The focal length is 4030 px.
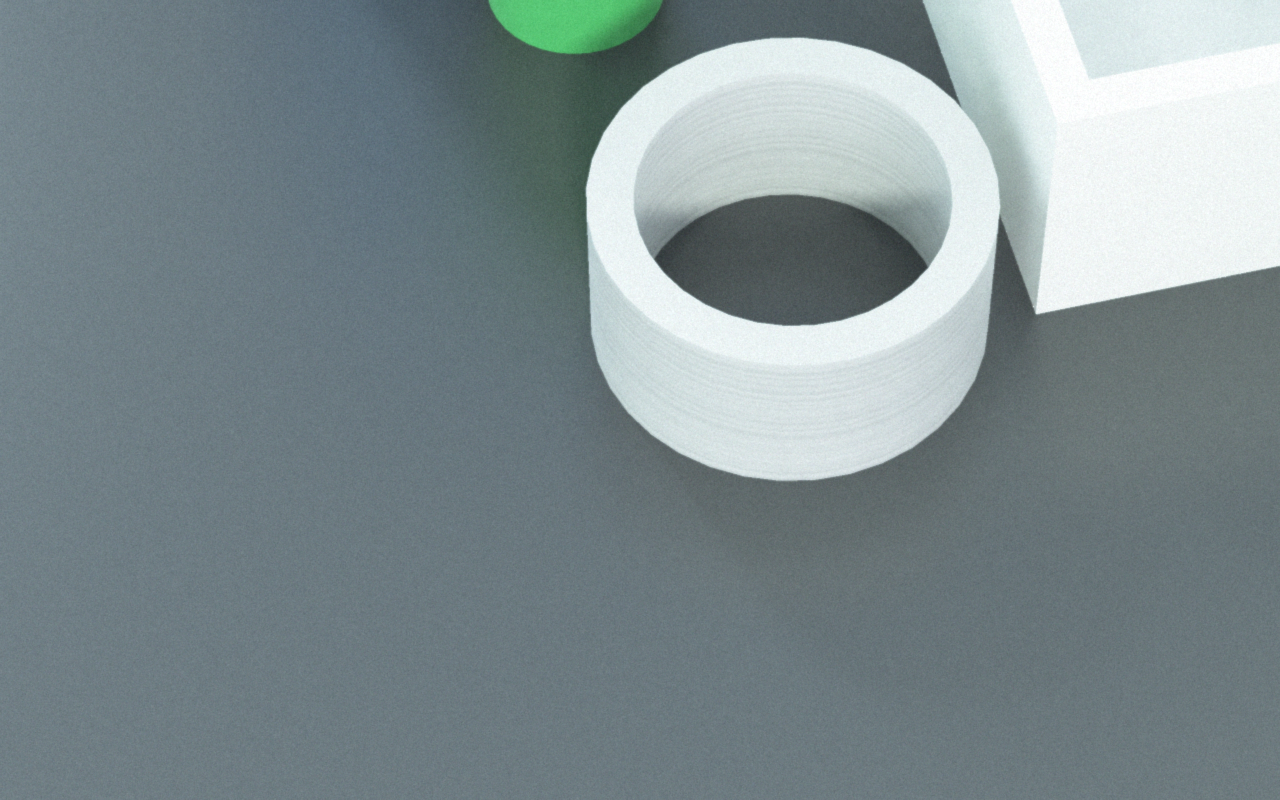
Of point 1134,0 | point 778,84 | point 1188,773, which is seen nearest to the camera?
point 1188,773

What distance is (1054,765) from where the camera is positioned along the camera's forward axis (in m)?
0.924

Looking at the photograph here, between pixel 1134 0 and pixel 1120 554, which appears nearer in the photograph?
pixel 1120 554

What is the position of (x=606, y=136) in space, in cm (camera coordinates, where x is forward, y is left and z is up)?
(97.0, 0.8, 6.3)

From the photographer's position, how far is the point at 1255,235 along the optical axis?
99.2 cm

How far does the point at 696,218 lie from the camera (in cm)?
101.5

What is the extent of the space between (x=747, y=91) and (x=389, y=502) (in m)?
0.133

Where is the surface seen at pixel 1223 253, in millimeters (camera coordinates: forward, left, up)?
(995, -144, 36)

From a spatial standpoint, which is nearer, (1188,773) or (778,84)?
(1188,773)

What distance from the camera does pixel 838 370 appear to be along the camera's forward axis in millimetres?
934

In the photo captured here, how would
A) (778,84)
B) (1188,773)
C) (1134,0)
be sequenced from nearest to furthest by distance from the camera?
(1188,773), (778,84), (1134,0)

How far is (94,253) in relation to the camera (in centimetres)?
101.2

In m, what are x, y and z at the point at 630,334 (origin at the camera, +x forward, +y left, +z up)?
(0.953, 0.002, 0.015)

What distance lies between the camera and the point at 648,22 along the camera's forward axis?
1.051 meters

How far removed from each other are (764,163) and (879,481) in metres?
0.092

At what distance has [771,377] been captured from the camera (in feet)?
3.068

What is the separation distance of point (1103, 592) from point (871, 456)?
0.065 m

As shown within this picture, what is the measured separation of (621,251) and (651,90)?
1.94 inches

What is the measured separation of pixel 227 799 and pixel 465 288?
0.153 m

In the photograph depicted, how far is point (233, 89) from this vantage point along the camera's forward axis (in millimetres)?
1041

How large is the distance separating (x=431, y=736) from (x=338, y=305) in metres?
0.126

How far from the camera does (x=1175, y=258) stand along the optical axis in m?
0.992
